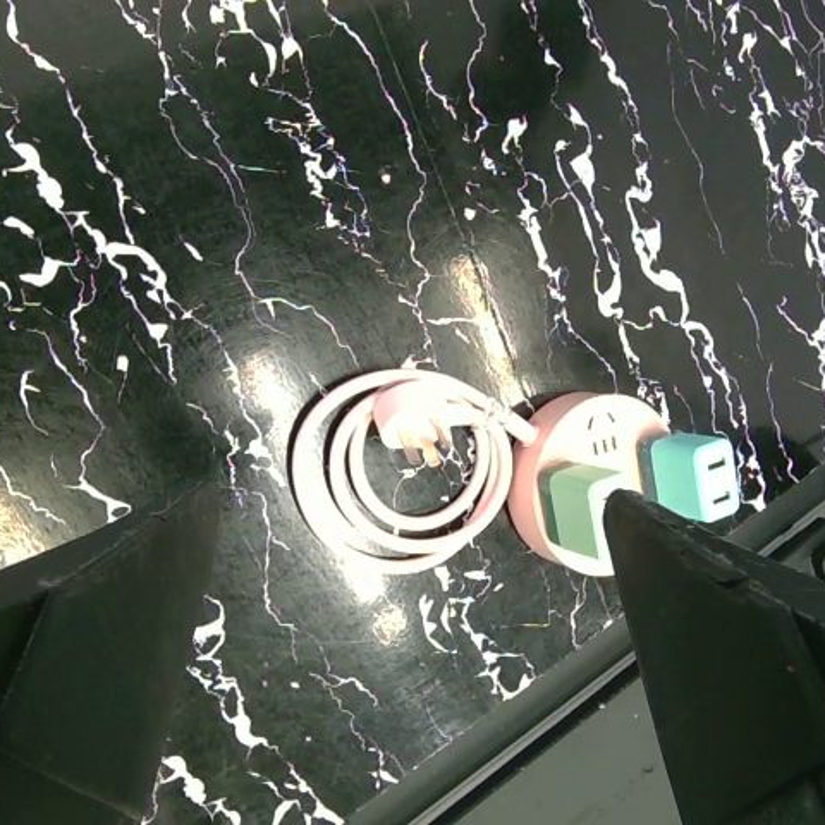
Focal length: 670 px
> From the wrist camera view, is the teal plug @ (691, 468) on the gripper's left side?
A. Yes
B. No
B.
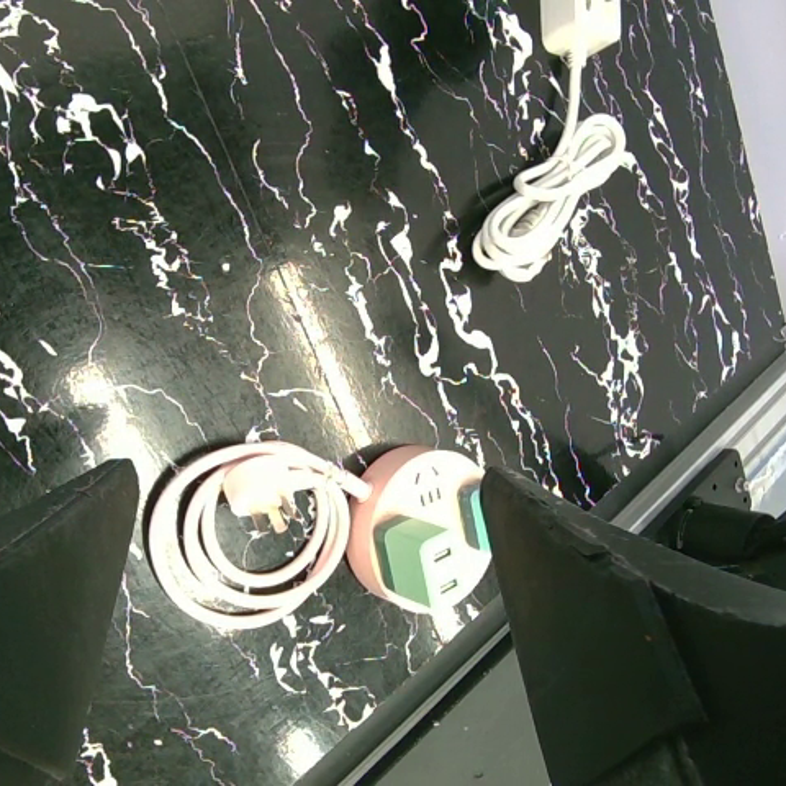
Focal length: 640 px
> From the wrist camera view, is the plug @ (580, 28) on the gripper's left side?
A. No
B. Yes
A.
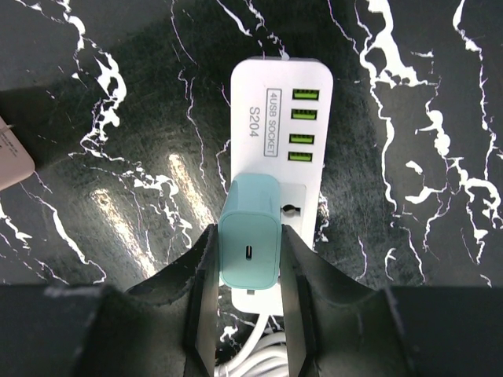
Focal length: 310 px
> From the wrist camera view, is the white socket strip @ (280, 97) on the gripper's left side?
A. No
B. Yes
A.
